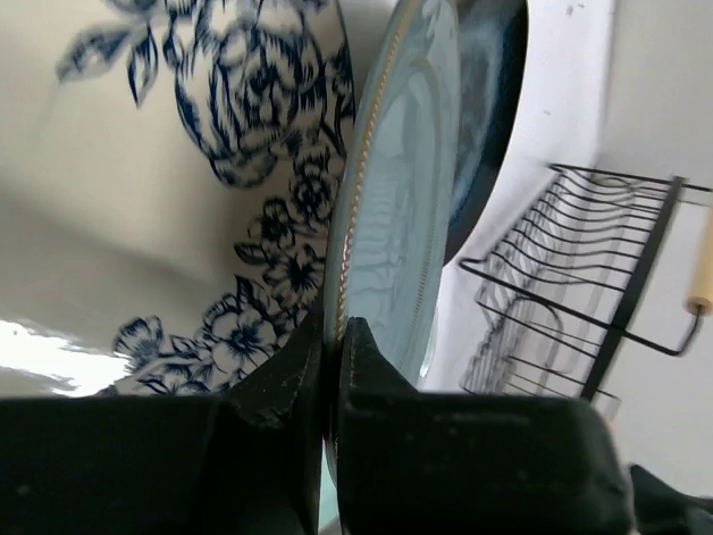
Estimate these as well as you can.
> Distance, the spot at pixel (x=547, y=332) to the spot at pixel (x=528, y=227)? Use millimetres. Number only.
311
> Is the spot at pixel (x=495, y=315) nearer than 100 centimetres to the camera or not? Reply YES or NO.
YES
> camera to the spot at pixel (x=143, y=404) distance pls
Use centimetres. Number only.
3.3
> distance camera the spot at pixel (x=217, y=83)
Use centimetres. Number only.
14.9
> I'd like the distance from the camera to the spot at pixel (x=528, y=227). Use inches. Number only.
23.8
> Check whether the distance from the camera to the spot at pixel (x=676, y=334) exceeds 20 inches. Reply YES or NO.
YES
